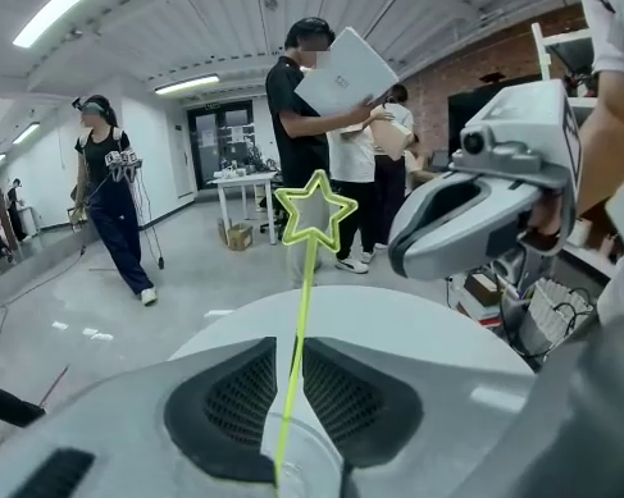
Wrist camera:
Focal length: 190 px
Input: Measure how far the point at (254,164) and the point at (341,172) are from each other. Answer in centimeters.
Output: Straight line: 215.2 cm.
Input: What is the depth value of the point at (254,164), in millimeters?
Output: Depth: 3023 mm.
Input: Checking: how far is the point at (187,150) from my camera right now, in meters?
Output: 4.108 m, roughly.
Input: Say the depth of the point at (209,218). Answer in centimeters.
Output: About 331.8 cm from the camera.
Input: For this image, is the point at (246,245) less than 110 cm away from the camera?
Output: no
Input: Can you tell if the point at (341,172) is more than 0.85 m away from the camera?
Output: yes
